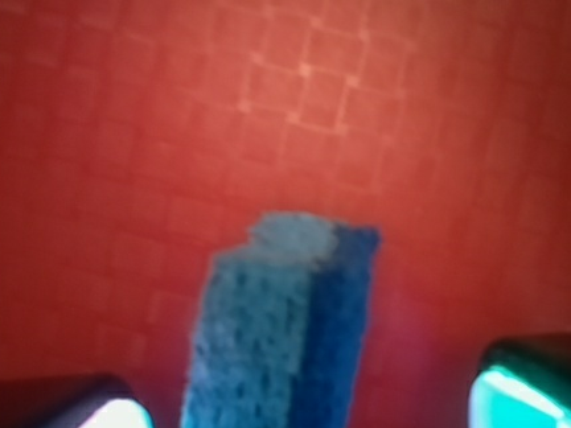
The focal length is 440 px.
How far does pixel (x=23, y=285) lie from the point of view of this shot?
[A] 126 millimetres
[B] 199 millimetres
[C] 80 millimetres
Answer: [C]
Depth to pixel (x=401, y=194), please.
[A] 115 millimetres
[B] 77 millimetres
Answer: [B]
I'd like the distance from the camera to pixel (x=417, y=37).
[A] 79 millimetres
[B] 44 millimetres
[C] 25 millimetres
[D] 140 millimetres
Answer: [A]
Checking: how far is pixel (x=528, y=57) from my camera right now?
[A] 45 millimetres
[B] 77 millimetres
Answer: [B]
